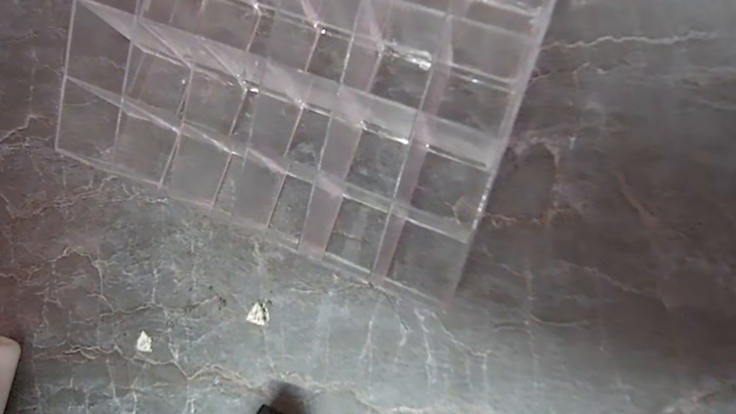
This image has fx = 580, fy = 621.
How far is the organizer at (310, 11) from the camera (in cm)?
24.5
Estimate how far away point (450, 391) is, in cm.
19.9
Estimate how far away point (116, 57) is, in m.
0.249
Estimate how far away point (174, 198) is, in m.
0.233
